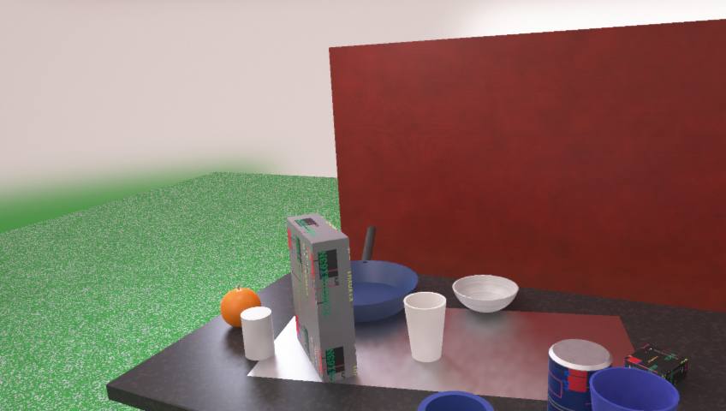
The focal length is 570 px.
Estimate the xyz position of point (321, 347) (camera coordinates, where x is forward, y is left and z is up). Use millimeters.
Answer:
(847, 62, -212)

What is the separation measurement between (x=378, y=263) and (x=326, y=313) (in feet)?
1.364

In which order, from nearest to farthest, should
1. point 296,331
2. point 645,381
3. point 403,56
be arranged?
1. point 645,381
2. point 296,331
3. point 403,56

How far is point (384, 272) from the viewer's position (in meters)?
1.231

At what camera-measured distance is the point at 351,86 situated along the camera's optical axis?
145.0cm

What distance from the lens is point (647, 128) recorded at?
1.165 metres

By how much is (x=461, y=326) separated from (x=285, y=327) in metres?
0.325

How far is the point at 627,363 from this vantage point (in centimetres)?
82.3

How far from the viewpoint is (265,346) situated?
0.941 m

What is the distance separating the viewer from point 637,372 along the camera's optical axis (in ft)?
2.161

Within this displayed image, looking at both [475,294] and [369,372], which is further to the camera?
[475,294]

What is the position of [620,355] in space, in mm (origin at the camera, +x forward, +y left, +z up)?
(893, -406, -237)

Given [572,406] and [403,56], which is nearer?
[572,406]

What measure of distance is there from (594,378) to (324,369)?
38.9 cm

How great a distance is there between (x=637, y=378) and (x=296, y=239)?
0.510 metres

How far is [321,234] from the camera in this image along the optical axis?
2.779ft

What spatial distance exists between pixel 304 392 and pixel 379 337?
7.79 inches

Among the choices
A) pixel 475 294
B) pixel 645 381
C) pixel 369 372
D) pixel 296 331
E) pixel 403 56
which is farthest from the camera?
pixel 403 56

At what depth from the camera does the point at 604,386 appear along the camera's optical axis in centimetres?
66.4

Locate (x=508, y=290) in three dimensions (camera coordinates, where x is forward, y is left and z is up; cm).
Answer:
(110.5, -28.3, -16.6)

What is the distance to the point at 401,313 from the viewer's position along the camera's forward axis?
1.084 metres

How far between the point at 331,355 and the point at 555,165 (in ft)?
2.314
